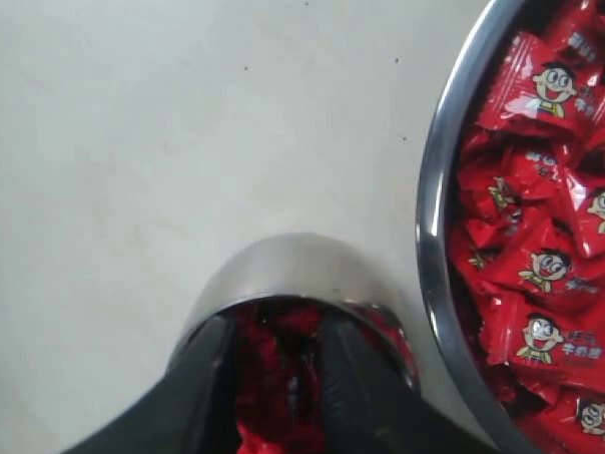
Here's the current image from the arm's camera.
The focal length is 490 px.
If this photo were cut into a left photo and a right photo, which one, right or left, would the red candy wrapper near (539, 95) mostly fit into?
right
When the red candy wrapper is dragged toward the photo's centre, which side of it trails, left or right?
right
